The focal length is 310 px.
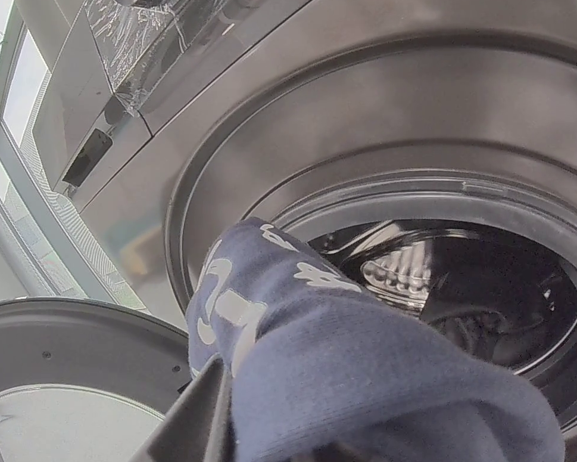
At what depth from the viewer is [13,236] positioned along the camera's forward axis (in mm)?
2590

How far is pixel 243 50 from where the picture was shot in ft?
0.44

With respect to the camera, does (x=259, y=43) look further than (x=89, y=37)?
No

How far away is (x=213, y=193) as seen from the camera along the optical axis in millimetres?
210

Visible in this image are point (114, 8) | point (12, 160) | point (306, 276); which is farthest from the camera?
point (12, 160)

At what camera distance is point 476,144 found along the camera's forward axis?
130 mm

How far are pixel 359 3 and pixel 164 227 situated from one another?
217mm

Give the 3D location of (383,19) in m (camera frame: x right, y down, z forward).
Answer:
(0.041, -0.084, 0.106)

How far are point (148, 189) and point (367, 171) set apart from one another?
0.17m

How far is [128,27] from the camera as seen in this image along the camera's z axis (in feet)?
0.47

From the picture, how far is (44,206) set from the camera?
79.76 inches

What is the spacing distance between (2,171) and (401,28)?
3.45m

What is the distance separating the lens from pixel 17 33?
1.16 meters

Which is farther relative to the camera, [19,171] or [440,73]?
[19,171]

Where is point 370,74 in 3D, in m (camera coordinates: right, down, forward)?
(0.038, -0.069, 0.126)

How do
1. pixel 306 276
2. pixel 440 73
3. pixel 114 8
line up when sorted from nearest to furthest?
1. pixel 306 276
2. pixel 440 73
3. pixel 114 8

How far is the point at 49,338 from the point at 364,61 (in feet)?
1.08

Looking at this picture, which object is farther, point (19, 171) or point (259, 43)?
point (19, 171)

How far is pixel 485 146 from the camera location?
129 millimetres

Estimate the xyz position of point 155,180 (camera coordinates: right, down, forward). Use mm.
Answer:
(-101, -37, 219)

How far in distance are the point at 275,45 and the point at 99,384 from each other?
1.064ft

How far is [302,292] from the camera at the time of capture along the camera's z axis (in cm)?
7.9

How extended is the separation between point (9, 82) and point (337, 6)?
2547 mm
